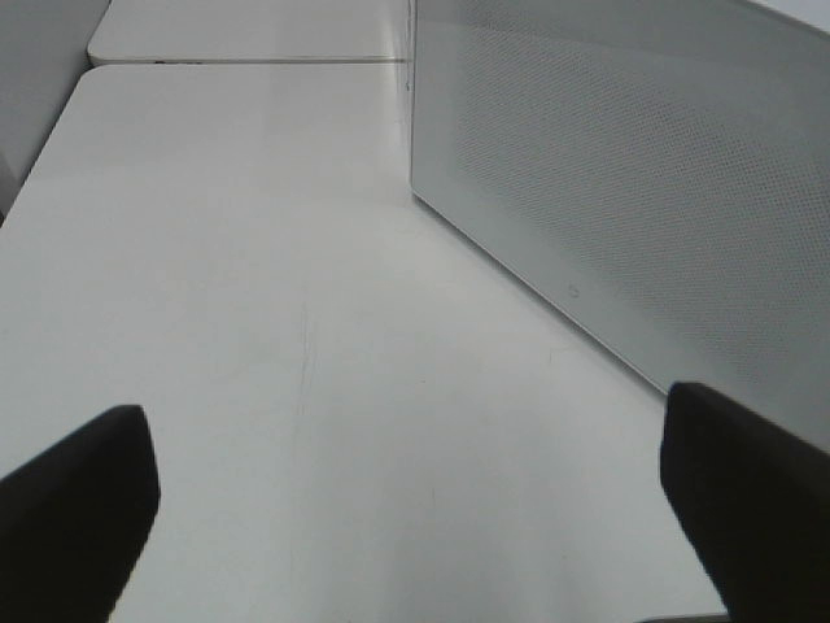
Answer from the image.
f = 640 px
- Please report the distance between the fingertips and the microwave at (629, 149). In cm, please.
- roughly 28.2 cm
